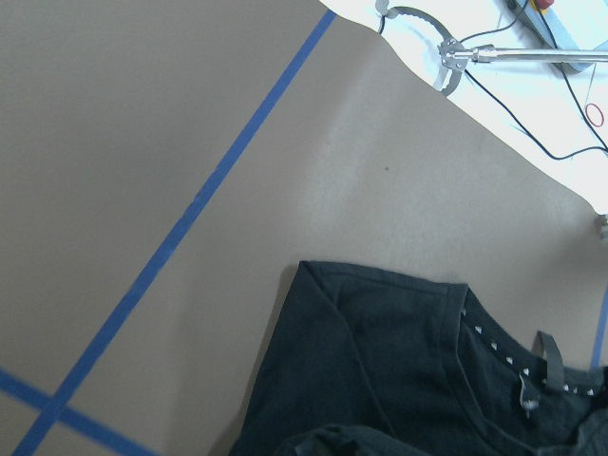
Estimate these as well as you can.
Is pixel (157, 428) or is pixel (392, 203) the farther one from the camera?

Pixel (392, 203).

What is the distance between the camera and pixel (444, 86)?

592 millimetres.

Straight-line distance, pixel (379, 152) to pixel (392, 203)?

50 millimetres.

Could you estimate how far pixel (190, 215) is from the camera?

327 millimetres.

